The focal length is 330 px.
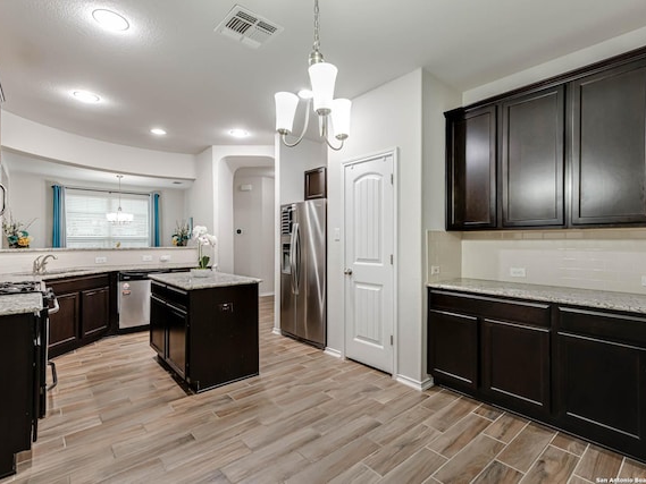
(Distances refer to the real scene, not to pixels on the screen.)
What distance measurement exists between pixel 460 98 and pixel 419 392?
2912 millimetres

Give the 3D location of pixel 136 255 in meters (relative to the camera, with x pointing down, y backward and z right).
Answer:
(0.21, -5.28, -2.93)

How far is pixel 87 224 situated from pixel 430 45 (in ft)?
26.1

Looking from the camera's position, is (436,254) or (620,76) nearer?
(620,76)

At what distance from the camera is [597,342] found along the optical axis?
2.01 metres

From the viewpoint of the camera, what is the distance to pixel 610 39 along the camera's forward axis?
2465mm

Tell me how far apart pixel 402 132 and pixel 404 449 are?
2.52 meters

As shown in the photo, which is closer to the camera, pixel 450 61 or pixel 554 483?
pixel 554 483

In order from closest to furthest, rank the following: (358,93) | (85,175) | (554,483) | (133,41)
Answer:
(554,483) → (133,41) → (358,93) → (85,175)

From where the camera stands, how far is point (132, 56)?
2.75m

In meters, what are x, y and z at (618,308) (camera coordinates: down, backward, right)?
(0.40, -1.92, 1.75)

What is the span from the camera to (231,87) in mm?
3336

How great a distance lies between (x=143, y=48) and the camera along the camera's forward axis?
104 inches

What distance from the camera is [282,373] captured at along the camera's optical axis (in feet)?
10.7

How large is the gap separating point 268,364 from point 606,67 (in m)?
3.79

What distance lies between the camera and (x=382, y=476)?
1.81m

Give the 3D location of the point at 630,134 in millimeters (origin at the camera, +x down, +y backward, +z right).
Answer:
(-729, -2184, 2078)

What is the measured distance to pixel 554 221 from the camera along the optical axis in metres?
2.53

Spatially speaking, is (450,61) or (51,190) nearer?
(450,61)

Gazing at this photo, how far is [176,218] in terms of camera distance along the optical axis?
8.31 meters

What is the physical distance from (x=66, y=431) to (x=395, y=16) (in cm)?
360

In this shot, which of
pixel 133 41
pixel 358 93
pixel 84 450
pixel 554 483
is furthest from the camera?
pixel 358 93

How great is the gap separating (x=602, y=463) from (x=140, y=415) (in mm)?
3049
